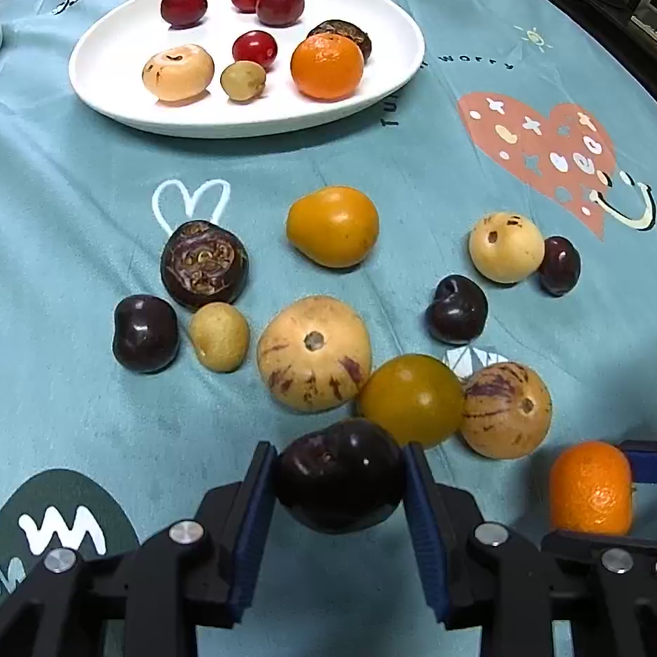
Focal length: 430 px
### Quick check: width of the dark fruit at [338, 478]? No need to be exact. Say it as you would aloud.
Thirty-four millimetres

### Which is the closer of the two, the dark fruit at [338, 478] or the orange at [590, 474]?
The dark fruit

